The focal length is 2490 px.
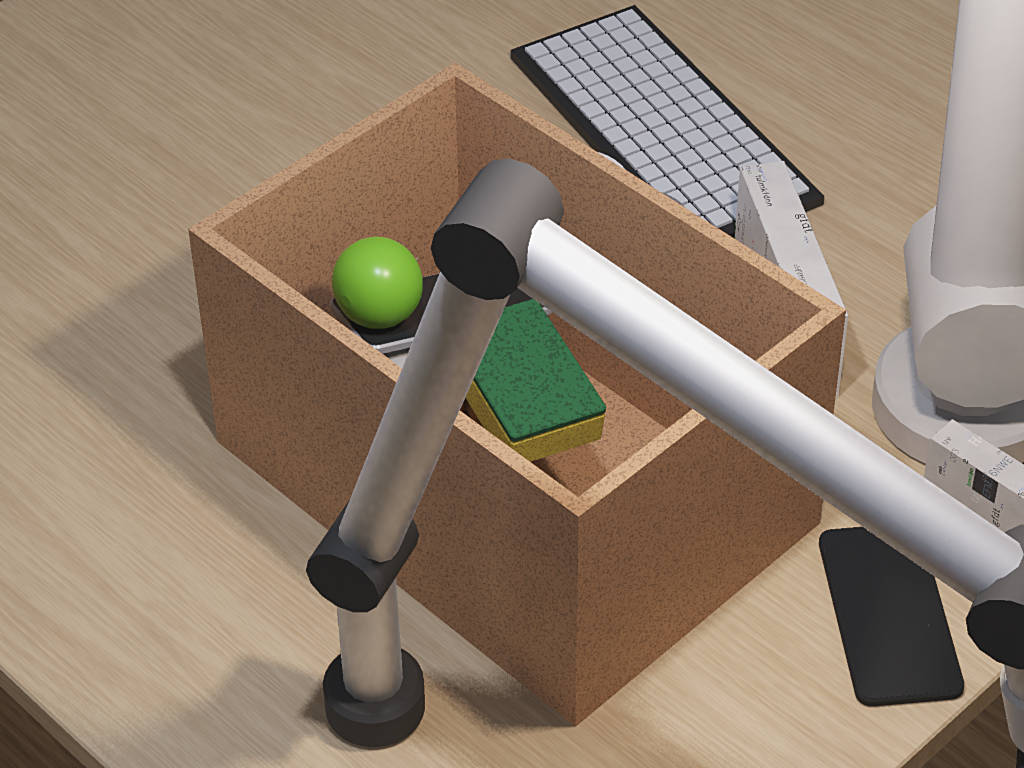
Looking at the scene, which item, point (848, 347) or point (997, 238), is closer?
point (997, 238)

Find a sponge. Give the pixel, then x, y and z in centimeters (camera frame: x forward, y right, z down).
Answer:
(534, 387), at (174.8, 1.6, 0.2)

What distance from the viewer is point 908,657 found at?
1.741 metres

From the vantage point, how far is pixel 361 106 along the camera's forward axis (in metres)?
2.178

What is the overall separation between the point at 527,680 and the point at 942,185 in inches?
17.78

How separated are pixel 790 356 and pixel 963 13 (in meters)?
0.252

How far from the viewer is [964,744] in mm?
2701

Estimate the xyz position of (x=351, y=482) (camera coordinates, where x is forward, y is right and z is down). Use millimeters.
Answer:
(1766, -114, 70)

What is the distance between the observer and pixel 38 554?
1.824 meters

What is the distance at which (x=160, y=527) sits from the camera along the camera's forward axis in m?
1.841

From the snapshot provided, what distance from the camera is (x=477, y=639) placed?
1.752m

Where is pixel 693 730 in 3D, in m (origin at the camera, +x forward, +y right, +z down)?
(1.709, 0.125, 0.238)

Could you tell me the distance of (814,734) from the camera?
1.706m

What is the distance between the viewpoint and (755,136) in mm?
2119

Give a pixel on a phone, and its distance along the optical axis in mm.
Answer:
(889, 621), 1763 mm

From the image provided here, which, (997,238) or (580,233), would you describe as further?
(580,233)

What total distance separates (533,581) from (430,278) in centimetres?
30.4

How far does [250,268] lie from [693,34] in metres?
0.674
